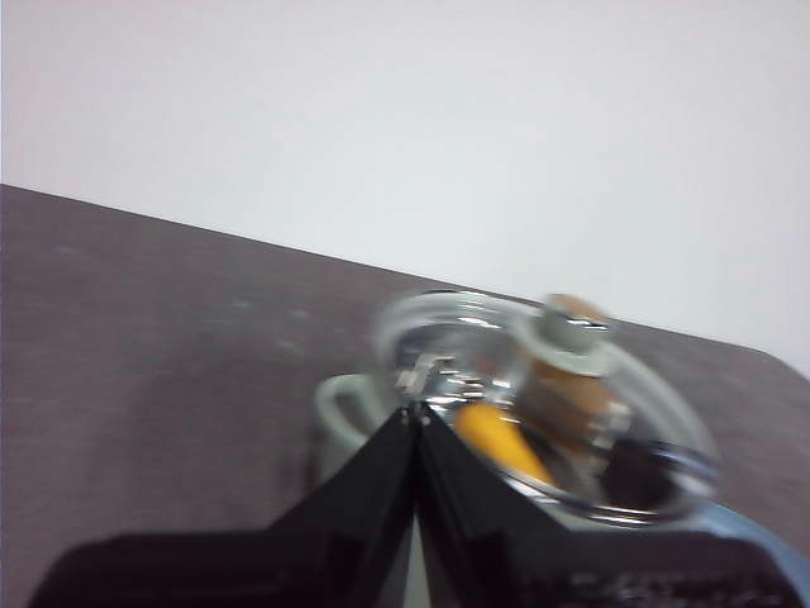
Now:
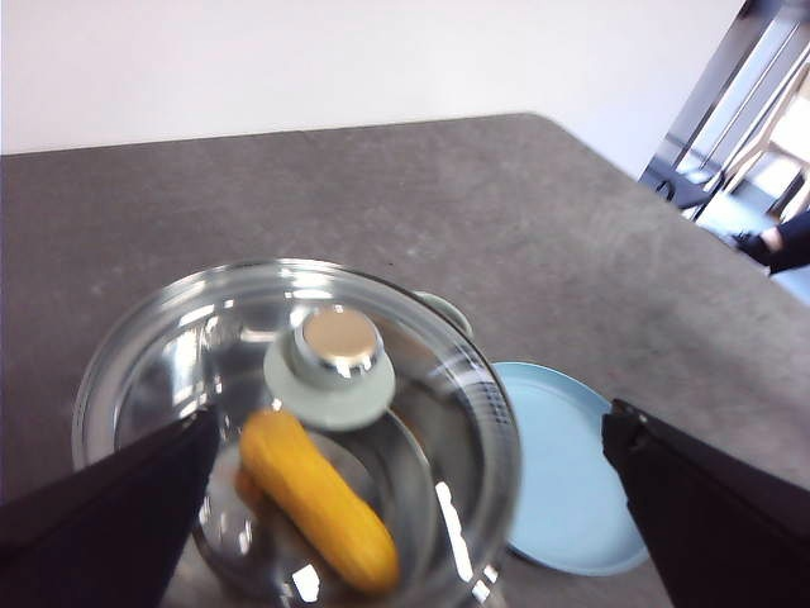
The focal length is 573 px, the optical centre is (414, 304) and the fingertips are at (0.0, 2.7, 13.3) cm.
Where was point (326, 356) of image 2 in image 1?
[573, 314]
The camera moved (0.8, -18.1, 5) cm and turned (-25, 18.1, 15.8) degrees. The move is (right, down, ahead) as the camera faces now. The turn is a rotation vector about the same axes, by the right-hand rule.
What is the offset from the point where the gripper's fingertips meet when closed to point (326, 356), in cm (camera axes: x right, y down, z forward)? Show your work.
In image 1: (573, 314)
Lens distortion: small
Corrected for the turn = (573, 314) rotated by (25, -18.1, -15.8) degrees = (354, 32)
Shift in y = 32 - 356 = -324 px
Pixels from centre = 32 - 304 = -272 px
Depth = (focal length * move down - pixels from centre * move ahead) / shift = (573 * (-18.1) - (-272) * 5) / (-324) = (-10371.3 - (-1360)) / (-324) = -9011.3 / (-324) = 27.8 cm
Right of the camera = (x - centre x) * depth / focal length = (326 - 414) * 27.8 / 573 = -4.3 cm
Down from the camera = (y - centre y) * depth / focal length = (356 - 304) * 27.8 / 573 = 2.5 cm
From the fingertips = (right, down, depth) - fingertips = (-4.3, 2.5, 27.8) - (0.0, 2.7, 13.3) = (-4.3, -0.2, 14.5) cm
Between the fingers? no
